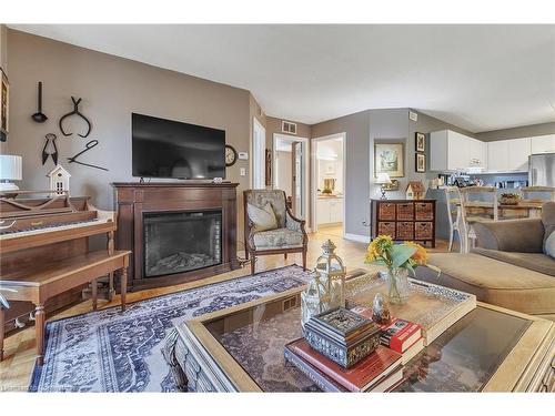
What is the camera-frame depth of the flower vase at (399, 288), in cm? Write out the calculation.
Edges: (397, 268), (399, 304)
Physical span across the line of sight ≈ 17.1 cm
Apparent span = √((399 − 397)² + (304 − 268)²) = 36 px
Focal length ≈ 270 px
Depth = focal length × physical span / apparent span = 270 × 17.1 / 36 = 128.2 cm
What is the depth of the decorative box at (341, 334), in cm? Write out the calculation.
Edges: (313, 316), (372, 352)
Physical span across the line of sight ≈ 21.3 cm
Apparent span = √((372 − 313)² + (352 − 316)²) = 69 px
Depth = focal length × physical span / apparent span = 270 × 21.3 / 69 = 83.3 cm
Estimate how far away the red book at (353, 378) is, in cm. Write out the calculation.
Edges: (286, 358), (403, 368)
Physical span across the line of sight ≈ 34.2 cm
Apparent span = √((403 − 286)² + (368 − 358)²) = 117 px
Depth = focal length × physical span / apparent span = 270 × 34.2 / 117 = 78.9 cm
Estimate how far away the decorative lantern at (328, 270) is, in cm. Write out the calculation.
Edges: (324, 241), (338, 307)
Physical span across the line of sight ≈ 26.2 cm
Apparent span = √((338 − 324)² + (307 − 241)²) = 67 px
Depth = focal length × physical span / apparent span = 270 × 26.2 / 67 = 105.6 cm
